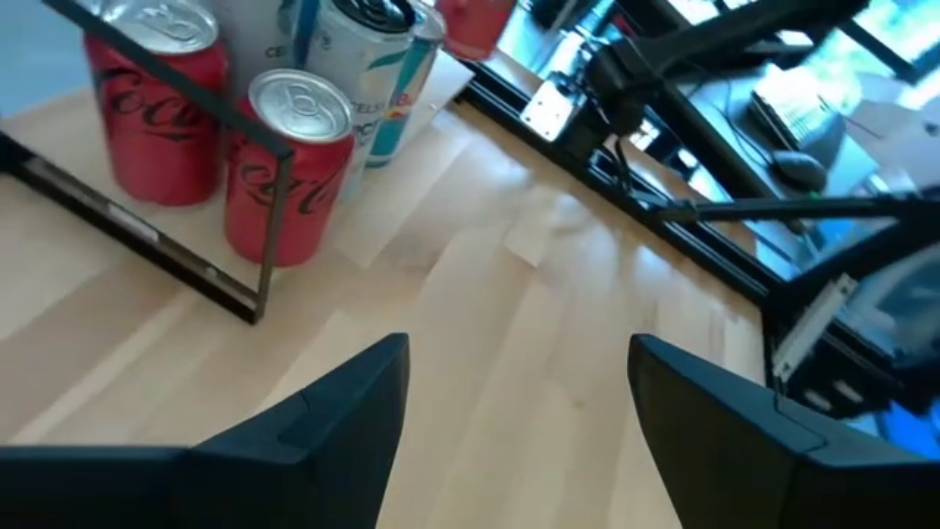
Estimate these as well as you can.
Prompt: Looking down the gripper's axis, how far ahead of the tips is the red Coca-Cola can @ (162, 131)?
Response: 0.175 metres.

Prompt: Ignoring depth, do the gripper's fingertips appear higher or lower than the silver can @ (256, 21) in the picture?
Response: Lower.

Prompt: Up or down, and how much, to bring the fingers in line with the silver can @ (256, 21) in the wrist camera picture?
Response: 0.097 metres up.

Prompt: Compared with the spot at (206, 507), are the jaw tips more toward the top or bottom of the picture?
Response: Top.

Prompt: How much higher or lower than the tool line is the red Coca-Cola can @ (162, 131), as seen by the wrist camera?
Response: 0.038 metres up.

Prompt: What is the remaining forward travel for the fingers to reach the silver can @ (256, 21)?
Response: 0.207 metres.

